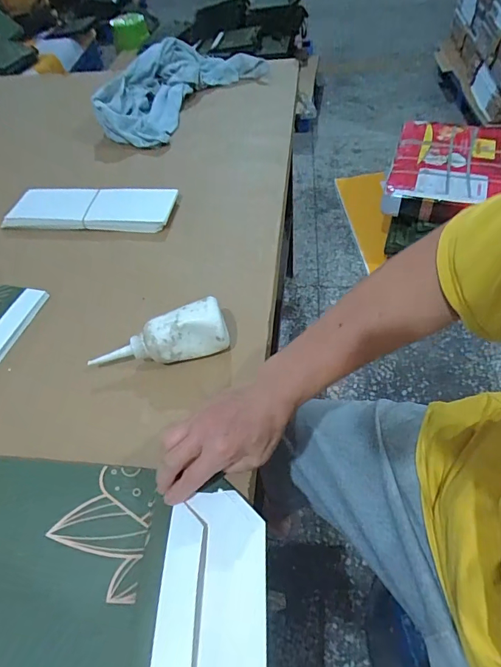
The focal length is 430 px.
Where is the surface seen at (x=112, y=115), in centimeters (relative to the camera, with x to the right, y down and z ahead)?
(-25.8, -40.8, 79.7)

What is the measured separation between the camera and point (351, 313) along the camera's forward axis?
1.260 ft

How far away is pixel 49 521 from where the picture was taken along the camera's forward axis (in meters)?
0.39

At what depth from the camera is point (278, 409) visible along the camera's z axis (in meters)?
0.39

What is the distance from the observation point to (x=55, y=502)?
0.40 metres

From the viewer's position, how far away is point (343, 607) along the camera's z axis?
2.978 feet

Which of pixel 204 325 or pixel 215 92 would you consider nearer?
pixel 204 325

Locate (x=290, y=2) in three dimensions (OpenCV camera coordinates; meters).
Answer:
(0.194, -1.590, 2.041)

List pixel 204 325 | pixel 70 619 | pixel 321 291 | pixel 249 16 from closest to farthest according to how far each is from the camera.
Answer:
pixel 70 619 → pixel 204 325 → pixel 321 291 → pixel 249 16

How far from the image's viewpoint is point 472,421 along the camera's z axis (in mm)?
431

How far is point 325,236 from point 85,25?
183.8 centimetres

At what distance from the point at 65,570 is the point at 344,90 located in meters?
2.61

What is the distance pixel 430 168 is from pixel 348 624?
4.432 feet

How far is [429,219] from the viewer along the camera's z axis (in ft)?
4.57

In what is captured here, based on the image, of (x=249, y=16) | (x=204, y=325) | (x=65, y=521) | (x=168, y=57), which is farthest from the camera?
(x=249, y=16)

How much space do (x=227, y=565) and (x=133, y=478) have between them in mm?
122

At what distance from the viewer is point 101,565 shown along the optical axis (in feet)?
1.23

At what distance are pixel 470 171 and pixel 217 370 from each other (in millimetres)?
1318

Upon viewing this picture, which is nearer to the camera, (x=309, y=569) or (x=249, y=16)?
(x=309, y=569)

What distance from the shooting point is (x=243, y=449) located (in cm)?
38.3

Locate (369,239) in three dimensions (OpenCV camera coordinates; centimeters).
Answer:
(44.5, -35.4, 159.4)

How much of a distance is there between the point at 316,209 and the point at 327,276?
1.189 ft

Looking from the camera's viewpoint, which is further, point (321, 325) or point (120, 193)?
point (120, 193)
